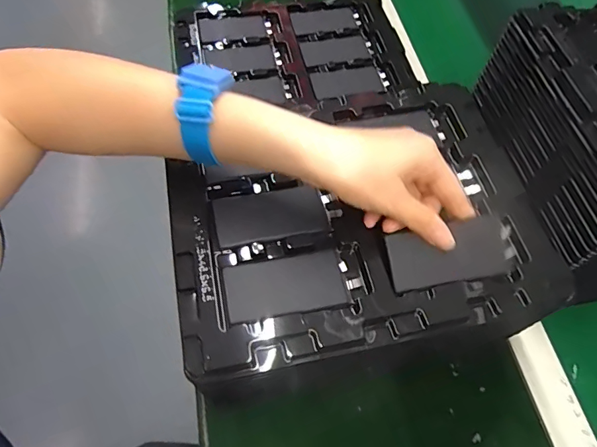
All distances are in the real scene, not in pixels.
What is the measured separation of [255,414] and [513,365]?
24.4 cm

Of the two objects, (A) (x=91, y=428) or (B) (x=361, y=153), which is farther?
(A) (x=91, y=428)

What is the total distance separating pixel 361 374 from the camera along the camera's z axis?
15.81 inches

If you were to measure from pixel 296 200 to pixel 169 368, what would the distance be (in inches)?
15.23

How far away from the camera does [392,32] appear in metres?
0.569

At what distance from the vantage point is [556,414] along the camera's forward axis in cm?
40.0

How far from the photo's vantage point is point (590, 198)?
1.124ft

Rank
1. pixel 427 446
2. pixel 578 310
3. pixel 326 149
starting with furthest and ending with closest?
pixel 578 310
pixel 427 446
pixel 326 149

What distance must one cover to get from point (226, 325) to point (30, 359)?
0.401m

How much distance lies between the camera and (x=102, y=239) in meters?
0.531

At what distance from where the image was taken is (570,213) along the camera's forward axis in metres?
0.359

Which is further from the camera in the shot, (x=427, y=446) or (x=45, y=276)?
(x=45, y=276)

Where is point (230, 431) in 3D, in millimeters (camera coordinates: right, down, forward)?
(-59, 180, 382)

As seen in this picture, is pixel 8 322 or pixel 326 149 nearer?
pixel 326 149

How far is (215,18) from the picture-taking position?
571mm

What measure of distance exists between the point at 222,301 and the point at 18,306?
14.54 inches

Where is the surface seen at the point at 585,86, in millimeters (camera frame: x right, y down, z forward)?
(223, -106, 345)

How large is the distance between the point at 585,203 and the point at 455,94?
0.142 meters

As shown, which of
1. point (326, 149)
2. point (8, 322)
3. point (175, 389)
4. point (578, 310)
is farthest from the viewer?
point (175, 389)

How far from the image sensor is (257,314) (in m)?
0.297

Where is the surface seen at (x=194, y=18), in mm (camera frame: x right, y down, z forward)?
(-131, -259, 561)

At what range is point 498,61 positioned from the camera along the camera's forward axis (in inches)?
16.64

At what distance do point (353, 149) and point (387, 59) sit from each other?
326 mm
